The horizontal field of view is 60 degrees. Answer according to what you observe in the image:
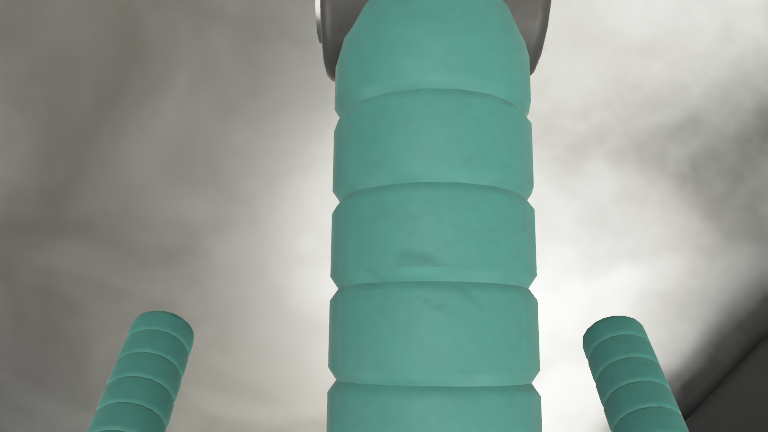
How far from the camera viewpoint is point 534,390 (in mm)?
41

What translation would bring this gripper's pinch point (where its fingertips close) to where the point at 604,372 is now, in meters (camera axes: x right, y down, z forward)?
(0.044, 0.030, 0.006)

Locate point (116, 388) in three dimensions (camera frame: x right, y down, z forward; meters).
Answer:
(-0.051, 0.033, 0.127)

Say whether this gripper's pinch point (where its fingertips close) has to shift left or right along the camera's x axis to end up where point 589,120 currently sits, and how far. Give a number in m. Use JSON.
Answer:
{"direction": "right", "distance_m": 0.064}

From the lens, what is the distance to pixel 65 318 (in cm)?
26.5

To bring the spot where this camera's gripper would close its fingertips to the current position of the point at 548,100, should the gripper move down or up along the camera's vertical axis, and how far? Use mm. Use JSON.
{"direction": "up", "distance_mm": 38}

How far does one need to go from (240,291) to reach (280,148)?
2.70 inches

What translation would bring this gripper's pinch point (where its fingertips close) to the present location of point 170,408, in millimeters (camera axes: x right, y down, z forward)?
(-44, 36, 0)

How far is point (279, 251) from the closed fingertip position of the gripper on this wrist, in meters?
0.12

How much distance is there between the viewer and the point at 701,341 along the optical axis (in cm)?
27.5

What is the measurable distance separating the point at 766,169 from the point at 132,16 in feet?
0.68

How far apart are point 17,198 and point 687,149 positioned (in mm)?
227

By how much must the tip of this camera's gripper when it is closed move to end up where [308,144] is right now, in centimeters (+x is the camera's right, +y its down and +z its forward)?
(-2.6, -2.6, 8.5)

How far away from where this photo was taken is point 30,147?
0.22m

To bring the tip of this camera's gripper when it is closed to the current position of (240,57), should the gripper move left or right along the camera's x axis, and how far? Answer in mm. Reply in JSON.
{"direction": "left", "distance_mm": 45}

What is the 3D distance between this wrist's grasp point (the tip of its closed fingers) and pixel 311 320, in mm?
145

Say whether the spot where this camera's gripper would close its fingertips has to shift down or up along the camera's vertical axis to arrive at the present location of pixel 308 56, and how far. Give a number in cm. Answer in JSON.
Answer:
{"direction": "up", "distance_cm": 5.0}

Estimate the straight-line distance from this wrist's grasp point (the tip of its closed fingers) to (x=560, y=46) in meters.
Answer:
0.10

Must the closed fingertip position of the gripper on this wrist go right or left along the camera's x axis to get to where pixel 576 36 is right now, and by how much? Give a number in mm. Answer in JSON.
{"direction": "right", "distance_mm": 54}

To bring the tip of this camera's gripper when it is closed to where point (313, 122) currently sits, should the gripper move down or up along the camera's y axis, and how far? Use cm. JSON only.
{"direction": "up", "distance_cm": 3.2}
